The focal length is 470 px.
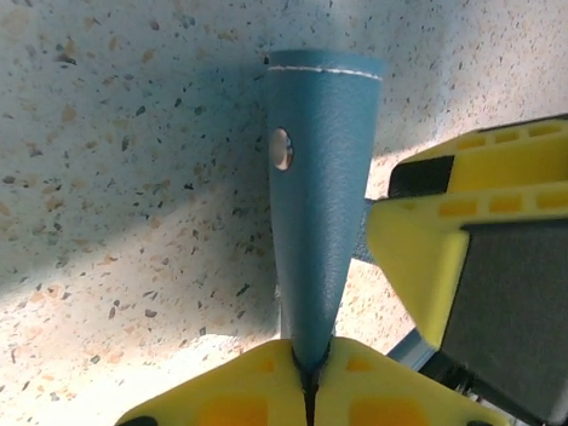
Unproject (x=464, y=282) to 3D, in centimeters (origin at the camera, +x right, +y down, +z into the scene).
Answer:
(4.3, 1.6, 11.0)

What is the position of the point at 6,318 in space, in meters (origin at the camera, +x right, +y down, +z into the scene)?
(-0.058, 0.022, 0.102)

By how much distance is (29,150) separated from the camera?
0.307 ft

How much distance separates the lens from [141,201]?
11.6 cm

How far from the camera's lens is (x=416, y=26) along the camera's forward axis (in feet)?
0.586

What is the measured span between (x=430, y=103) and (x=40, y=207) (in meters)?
0.166

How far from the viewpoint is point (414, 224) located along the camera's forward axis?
0.118 metres

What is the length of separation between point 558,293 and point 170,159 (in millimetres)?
95

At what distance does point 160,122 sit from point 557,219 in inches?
3.64

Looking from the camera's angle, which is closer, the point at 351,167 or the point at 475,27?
the point at 351,167

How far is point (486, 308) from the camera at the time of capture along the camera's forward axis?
4.35 inches

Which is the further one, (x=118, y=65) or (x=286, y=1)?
(x=286, y=1)

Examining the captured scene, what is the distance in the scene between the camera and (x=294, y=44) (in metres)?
0.135

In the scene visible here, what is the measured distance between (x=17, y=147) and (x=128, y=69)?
2.8 cm

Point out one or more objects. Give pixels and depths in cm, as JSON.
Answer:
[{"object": "wallet", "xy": [322, 195], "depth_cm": 7.4}]

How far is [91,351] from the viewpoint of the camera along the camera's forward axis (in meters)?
0.120

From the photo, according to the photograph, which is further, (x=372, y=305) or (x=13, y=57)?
(x=372, y=305)

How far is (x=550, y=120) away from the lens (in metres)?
0.159
